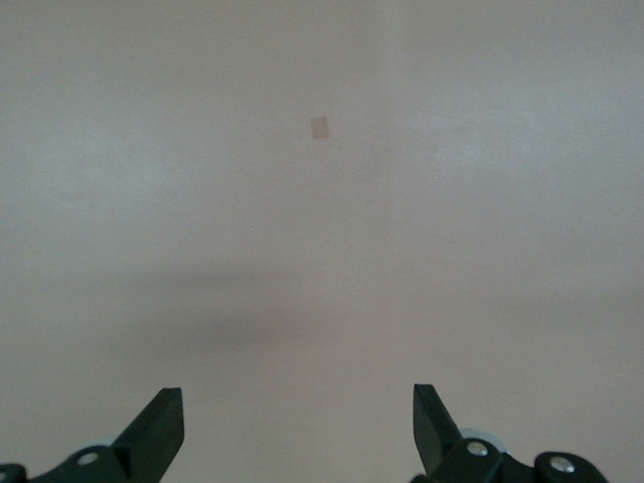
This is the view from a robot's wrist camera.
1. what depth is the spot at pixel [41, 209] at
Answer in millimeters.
584
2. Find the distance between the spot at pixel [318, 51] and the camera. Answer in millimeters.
532
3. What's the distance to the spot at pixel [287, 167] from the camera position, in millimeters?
557
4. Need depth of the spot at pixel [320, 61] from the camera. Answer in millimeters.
534
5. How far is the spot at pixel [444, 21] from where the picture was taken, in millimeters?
518
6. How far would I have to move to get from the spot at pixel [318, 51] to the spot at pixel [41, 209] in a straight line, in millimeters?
473
